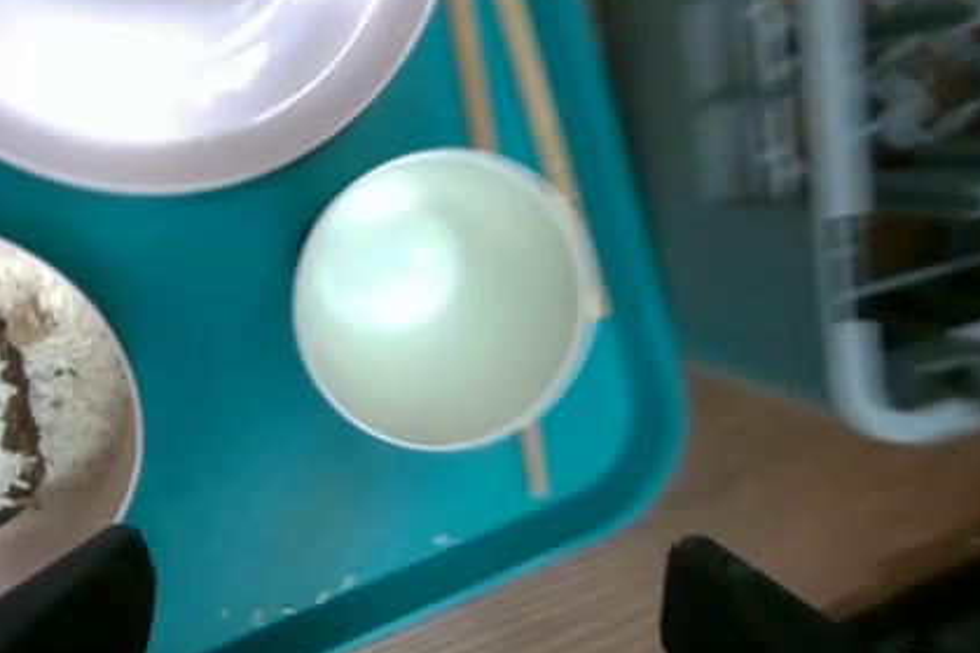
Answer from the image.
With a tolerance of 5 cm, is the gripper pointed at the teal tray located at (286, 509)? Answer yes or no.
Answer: No.
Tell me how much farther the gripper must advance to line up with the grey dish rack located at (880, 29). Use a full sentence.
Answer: Projected onto the approach axis, the distance from the fingertips to the grey dish rack comes to 22.7 cm.
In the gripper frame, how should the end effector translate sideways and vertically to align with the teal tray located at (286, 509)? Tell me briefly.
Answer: Move the gripper 4.6 cm left and 12.3 cm down.
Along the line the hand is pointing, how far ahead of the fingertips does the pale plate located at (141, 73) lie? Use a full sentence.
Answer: The axial distance from the jaws to the pale plate is 18.1 cm.
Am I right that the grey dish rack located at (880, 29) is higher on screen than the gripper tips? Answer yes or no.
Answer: Yes.
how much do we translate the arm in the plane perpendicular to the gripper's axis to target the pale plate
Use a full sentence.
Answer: To face the pale plate head-on, the hand should translate 8.7 cm left and 2.9 cm up.
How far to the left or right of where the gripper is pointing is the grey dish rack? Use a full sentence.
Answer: I need to move sideways to line up with the grey dish rack, and the move is 17.6 cm right.
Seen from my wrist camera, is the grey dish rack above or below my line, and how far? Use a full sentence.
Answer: To bring the jaws onto the grey dish rack vertically in the wrist view, the gripper should travel 3.9 cm up.
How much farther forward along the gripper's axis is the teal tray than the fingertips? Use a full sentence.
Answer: Depth-wise, along the approach, the teal tray lies in front of the fingers by 14.8 cm.
